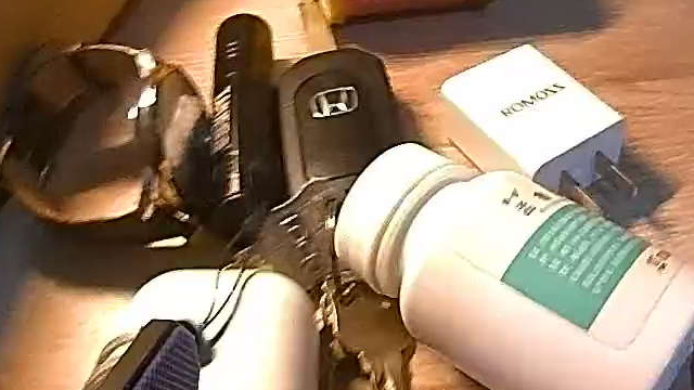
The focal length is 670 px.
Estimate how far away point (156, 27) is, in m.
0.245
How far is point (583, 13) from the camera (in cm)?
24.6
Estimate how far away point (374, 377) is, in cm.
14.0
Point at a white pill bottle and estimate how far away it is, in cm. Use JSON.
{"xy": [558, 309], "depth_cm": 11.1}
